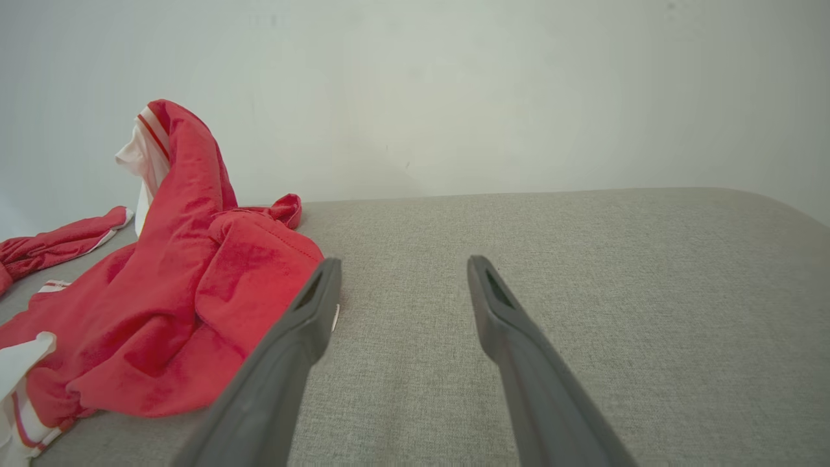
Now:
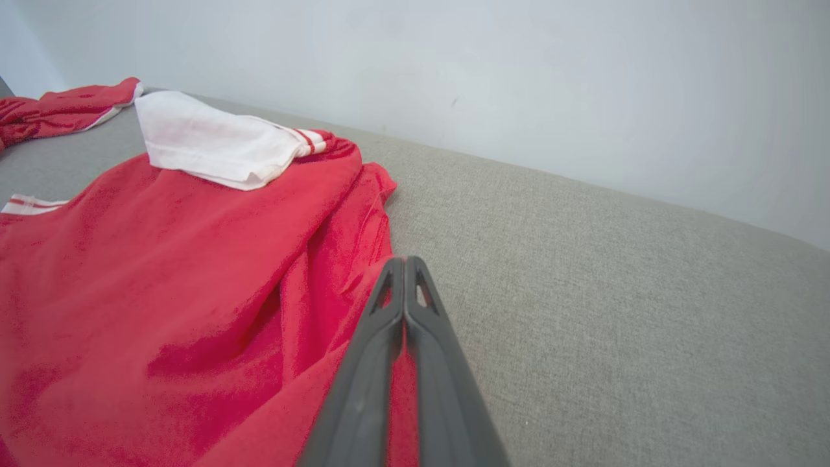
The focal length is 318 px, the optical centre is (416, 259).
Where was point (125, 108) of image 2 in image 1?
[120, 229]
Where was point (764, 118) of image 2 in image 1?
[645, 111]
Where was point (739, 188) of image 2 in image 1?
[650, 168]
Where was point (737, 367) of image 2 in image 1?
[692, 272]
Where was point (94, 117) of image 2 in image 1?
[96, 239]
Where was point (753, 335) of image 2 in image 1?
[695, 250]
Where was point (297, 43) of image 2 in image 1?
[264, 149]
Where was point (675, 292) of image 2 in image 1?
[626, 238]
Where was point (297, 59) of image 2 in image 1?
[267, 162]
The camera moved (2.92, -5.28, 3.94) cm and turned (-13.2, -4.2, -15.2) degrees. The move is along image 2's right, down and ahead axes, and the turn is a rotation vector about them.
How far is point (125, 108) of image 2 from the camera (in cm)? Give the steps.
Match in image 1: (120, 229)
Lens distortion: too large to triangulate
Depth ≈ 41.0 cm
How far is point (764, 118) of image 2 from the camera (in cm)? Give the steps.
Match in image 1: (645, 111)
Lens distortion: too large to triangulate
Depth ≈ 34.9 cm
